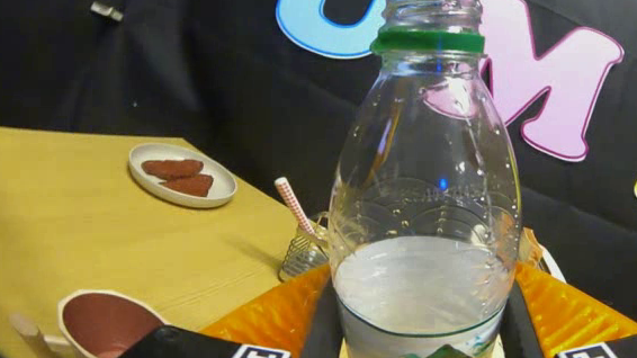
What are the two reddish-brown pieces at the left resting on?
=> The two reddish-brown pieces are resting on a white plate on the table.
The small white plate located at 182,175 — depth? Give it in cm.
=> The small white plate located at 182,175 sits about 65.1 cm away.
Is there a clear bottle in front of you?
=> Yes, there is a clear bottle in front of me.
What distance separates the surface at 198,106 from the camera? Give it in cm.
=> Roughly 88.2 cm from the viewpoint.
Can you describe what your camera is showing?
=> A clear, open bottle partly filled with a whitish liquid stands between my orange gripper fingers, with a light wooden table holding a plate of reddish-brown pieces and a dark backdrop with large colourful letters behind it.
